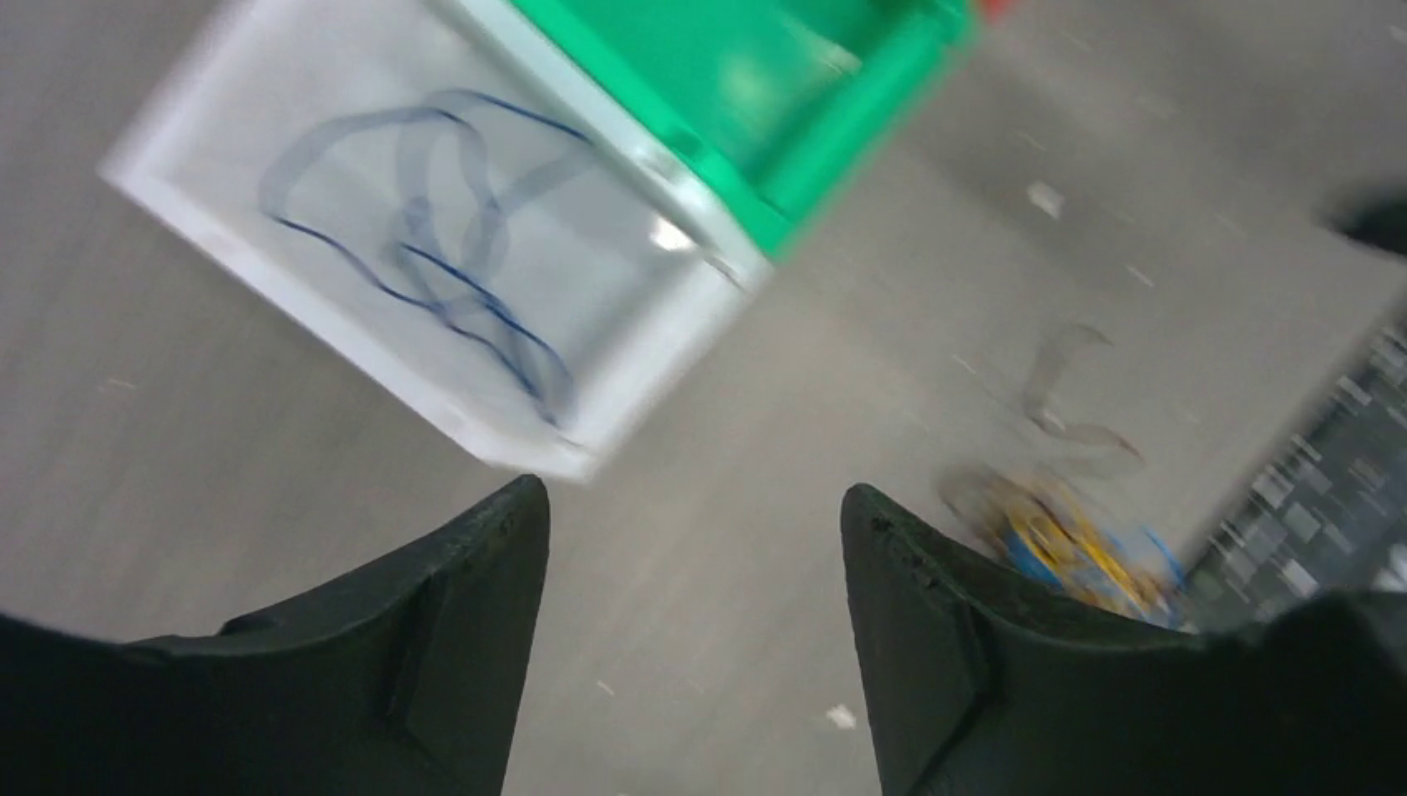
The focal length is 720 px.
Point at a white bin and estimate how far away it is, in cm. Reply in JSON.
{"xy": [628, 294], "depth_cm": 31.4}
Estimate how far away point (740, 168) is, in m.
0.304
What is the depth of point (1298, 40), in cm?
31.9
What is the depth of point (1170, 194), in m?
0.331
